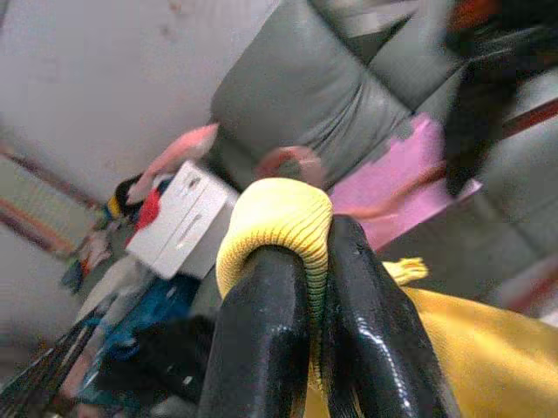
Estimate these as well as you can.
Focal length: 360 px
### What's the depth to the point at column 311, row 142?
roughly 1.201 metres

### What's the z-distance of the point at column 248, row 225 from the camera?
roughly 0.077 metres

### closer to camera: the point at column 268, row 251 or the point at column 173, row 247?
the point at column 268, row 251

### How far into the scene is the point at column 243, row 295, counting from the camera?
roughly 0.064 metres

